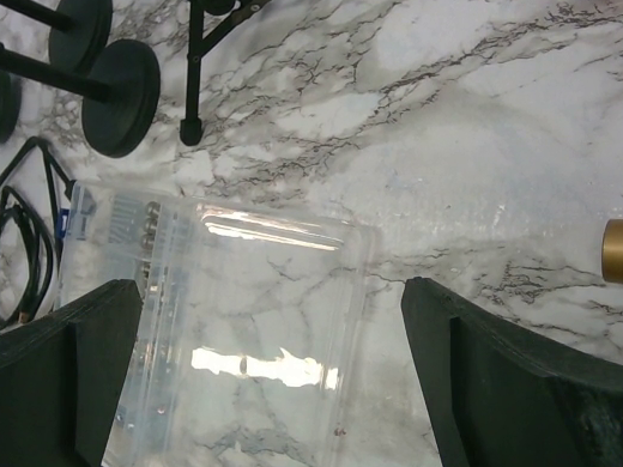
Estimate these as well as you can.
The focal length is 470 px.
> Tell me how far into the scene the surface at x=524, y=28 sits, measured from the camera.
About 227 mm.
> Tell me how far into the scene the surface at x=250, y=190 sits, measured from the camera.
About 324 mm.
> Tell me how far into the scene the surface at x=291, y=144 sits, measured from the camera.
About 306 mm.
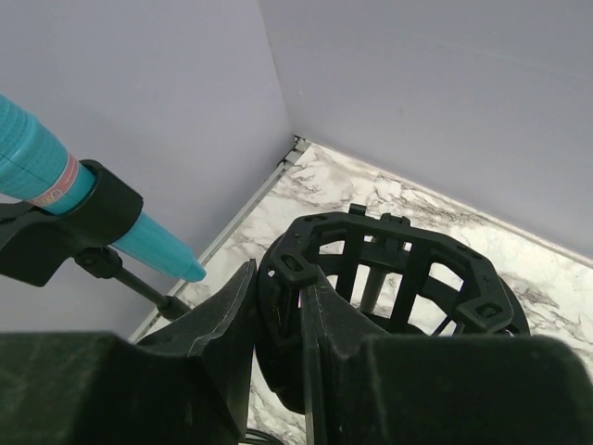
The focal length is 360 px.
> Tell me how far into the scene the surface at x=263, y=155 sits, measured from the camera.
About 649 mm.
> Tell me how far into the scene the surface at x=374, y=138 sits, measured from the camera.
About 563 mm.
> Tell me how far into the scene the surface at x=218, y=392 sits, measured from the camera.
About 64 mm.
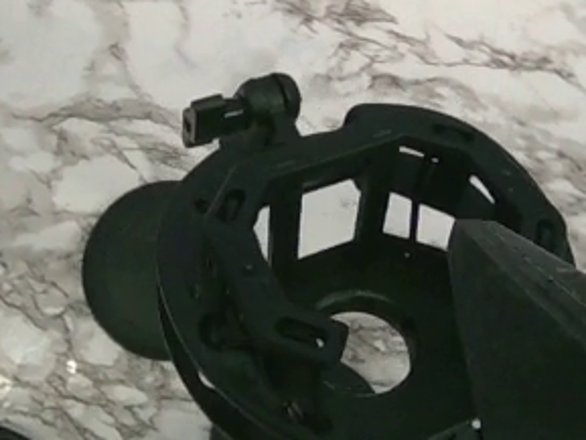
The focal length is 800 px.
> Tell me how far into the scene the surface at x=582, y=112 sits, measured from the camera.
About 593 mm.
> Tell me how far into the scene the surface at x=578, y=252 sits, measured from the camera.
About 564 mm.
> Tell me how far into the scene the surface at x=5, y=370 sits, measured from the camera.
About 458 mm.
